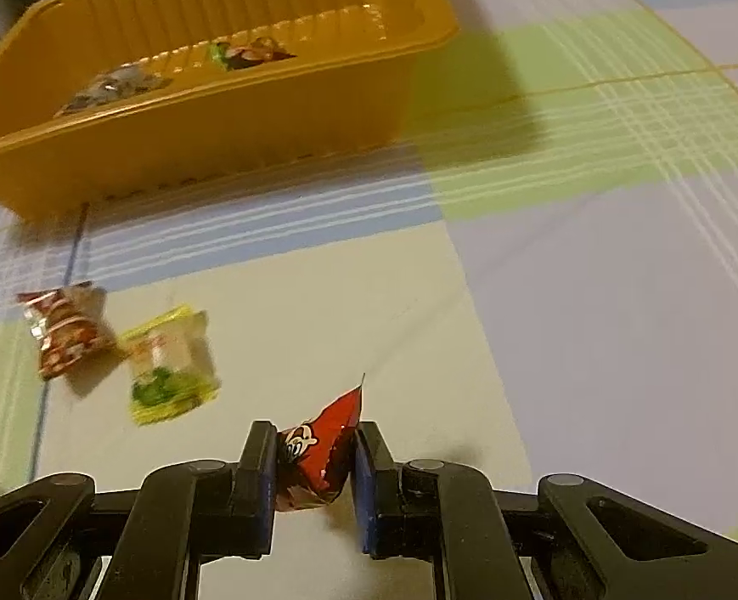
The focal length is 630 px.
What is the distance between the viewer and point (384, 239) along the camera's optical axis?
0.825 feet

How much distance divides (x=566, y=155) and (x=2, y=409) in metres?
0.263

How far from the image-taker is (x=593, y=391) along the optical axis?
193 mm

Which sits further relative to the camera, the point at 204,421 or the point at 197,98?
the point at 197,98

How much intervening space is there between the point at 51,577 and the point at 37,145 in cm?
23.9

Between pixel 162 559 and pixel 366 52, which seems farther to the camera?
pixel 366 52

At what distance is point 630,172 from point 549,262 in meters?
0.064

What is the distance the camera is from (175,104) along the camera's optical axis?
0.792 feet

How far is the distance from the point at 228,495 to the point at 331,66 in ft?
0.587

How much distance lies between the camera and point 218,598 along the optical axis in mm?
169

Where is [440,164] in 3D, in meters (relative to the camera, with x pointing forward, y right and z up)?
(0.275, 0.032, 0.059)

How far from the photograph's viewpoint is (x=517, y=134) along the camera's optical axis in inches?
11.00

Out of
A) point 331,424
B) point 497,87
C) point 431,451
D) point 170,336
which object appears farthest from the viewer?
point 497,87

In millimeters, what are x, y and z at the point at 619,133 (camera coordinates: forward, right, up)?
(268, 116, 75)

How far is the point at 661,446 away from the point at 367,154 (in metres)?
0.181

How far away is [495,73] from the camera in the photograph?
1.028 ft

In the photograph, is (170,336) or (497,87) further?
(497,87)

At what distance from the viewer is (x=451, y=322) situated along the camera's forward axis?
22.0 centimetres

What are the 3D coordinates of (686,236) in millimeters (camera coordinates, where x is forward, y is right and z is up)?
(225, 124, 24)

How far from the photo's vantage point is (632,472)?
0.568 feet

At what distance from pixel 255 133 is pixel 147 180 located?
63 mm

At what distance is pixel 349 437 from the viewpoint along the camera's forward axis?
13.0cm

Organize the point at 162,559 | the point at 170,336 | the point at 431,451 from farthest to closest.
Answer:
the point at 170,336
the point at 431,451
the point at 162,559
